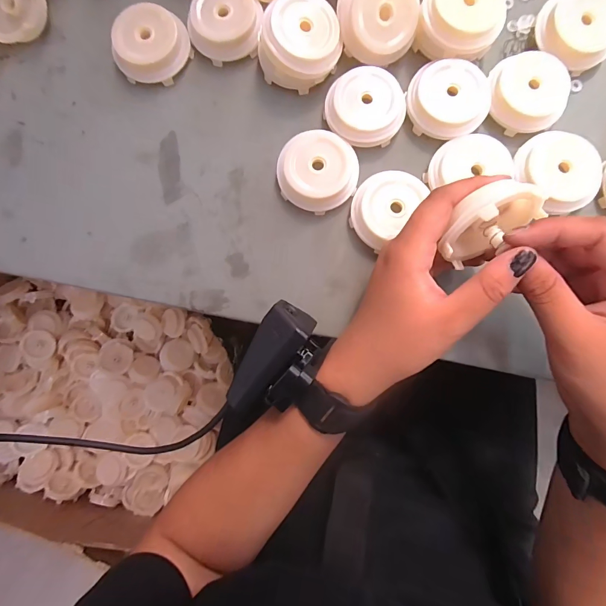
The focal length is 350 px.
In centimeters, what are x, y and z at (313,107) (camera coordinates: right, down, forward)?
(0.9, -15.2, 26.0)

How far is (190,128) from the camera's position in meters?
0.27

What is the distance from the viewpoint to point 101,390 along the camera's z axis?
0.68 meters

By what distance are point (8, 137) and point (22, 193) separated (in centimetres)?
4.6

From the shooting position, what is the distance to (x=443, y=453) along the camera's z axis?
0.36 m

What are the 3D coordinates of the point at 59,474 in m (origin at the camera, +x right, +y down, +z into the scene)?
(-0.458, 0.320, 0.702)

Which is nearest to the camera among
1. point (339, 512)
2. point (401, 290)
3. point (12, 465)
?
point (401, 290)

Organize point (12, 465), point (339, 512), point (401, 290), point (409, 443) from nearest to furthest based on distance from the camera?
1. point (401, 290)
2. point (339, 512)
3. point (409, 443)
4. point (12, 465)

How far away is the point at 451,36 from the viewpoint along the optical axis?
0.23 meters

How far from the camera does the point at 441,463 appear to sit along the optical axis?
14.11 inches

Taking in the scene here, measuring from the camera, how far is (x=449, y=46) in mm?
235

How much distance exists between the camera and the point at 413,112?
0.25m

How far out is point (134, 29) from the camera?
24.4 centimetres

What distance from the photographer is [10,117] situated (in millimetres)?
269

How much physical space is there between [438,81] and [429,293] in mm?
162

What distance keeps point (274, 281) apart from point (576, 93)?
0.892 feet

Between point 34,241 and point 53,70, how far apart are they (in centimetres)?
13.7

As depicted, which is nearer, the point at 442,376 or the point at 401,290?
the point at 401,290

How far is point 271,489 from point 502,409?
0.831 ft

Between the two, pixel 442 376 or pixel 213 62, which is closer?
pixel 213 62

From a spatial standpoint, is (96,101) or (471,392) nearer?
(96,101)

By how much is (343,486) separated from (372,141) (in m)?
0.28

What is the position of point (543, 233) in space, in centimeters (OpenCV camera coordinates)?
(12.1, -3.6, 17.4)
